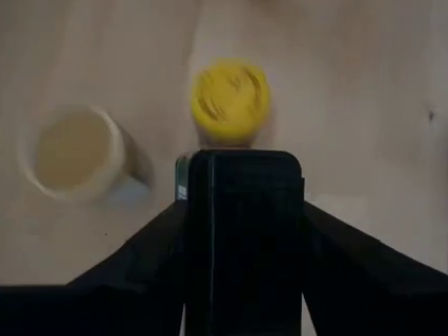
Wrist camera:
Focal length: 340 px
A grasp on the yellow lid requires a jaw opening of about 0.045 meters.
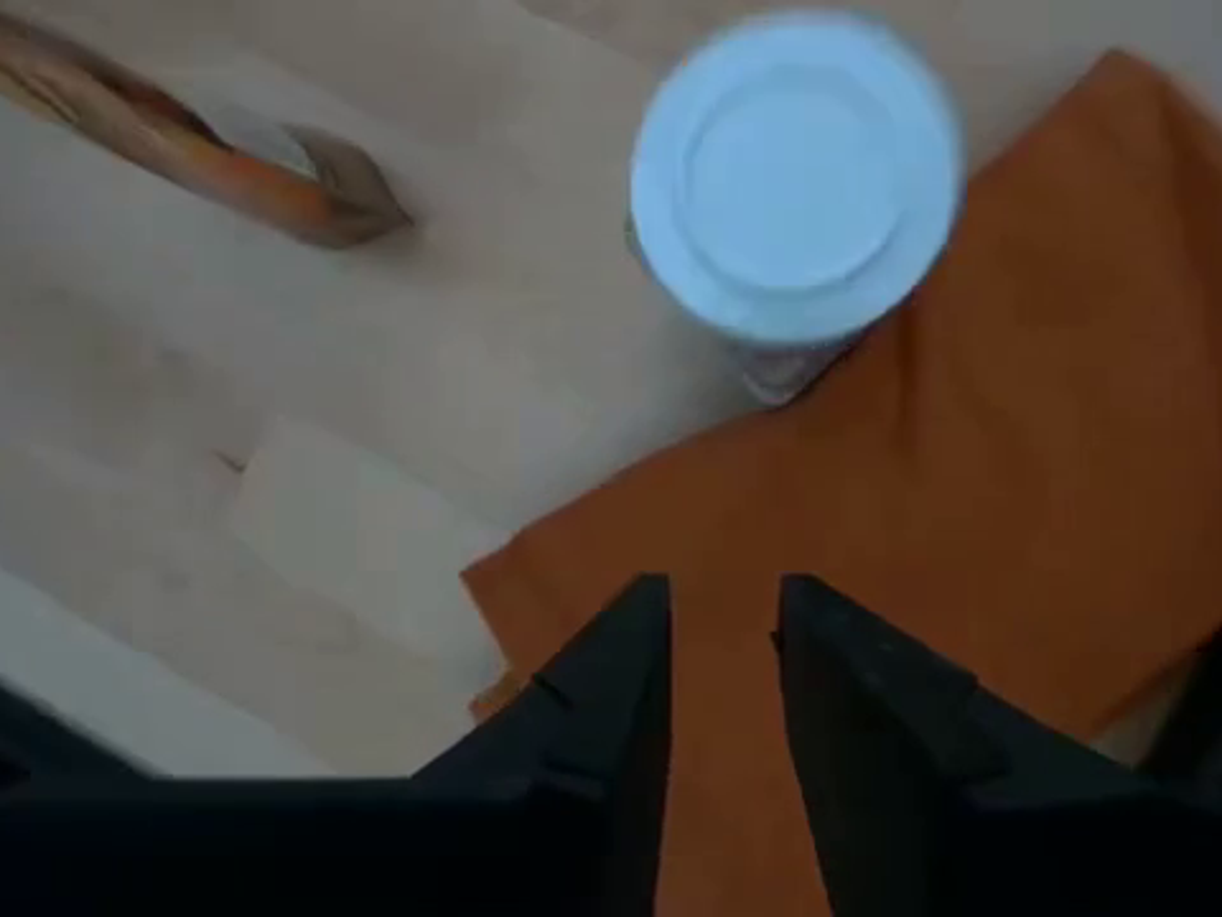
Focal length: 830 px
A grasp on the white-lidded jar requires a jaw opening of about 0.044 meters.
